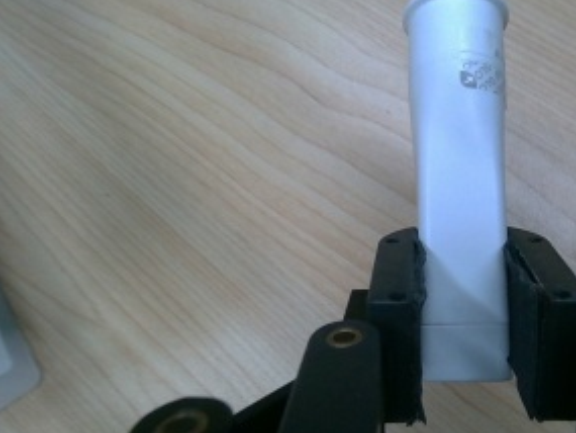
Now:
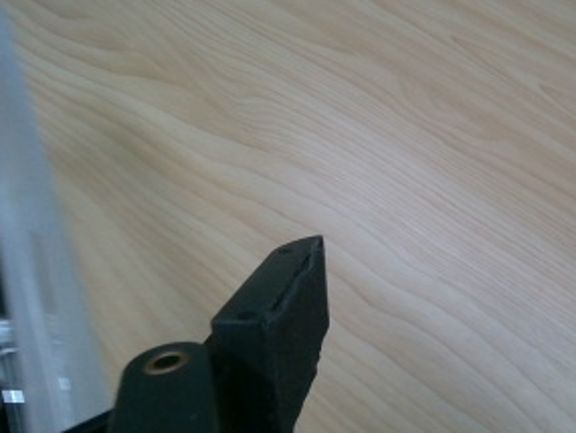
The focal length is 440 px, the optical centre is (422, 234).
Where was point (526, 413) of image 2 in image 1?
[511, 213]
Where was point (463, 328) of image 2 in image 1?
hidden
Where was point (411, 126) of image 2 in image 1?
out of view
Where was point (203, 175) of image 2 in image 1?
out of view
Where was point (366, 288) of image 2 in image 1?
[315, 85]
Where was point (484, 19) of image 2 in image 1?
out of view
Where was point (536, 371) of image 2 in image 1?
[525, 166]
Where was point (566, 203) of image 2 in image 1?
out of view
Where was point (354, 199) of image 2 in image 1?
out of view
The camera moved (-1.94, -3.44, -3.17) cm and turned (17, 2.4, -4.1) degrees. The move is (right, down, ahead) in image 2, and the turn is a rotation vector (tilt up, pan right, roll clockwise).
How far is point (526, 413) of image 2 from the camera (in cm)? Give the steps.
In image 1: (511, 213)
Lens distortion: small
With the camera's turn undone = (511, 213) rotated by (-17, -2.4, 4.1) degrees = (491, 351)
Parallax in y = 351 - 413 = -62 px
Pixels from centre = 351 - 234 = 117 px
Depth = (focal length * move down - pixels from centre * move ahead) / parallax = (440 * (-3.44) - 117 * (-3.17)) / (-62) = (-1513.6 - (-370.89)) / (-62) = -1142.71 / (-62) = 18.4 cm
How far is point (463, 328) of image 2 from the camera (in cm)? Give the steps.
In image 1: hidden, so can't triangulate
Depth by eye: about 20.0 cm
